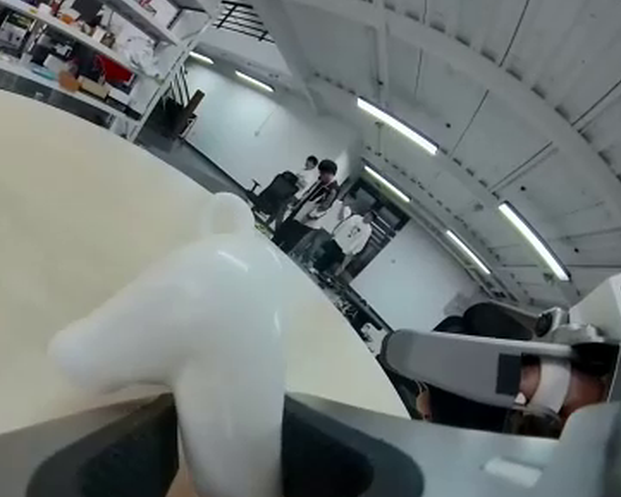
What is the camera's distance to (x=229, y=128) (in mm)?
5267

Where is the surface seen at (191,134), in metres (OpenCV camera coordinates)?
(-2.551, -2.700, 5.301)

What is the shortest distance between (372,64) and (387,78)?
10.10 inches

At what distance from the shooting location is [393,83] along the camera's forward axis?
326.8 centimetres

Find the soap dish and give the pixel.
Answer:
[222, 334]

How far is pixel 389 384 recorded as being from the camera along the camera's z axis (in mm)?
501

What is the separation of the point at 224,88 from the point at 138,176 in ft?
20.097

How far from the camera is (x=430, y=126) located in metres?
3.565

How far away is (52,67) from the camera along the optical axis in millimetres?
1159

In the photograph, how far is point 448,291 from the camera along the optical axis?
21.039 feet

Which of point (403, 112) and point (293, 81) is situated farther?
point (293, 81)

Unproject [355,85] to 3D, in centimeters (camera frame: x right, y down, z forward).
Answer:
(81.5, -249.2, 387.2)

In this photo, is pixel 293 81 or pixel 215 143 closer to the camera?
pixel 293 81

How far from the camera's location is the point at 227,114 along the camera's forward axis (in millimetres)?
5248

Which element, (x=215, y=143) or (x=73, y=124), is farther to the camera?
(x=215, y=143)

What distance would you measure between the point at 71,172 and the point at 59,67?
7.561 ft

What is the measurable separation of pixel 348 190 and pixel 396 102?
2780 mm

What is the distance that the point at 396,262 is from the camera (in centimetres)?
650.8
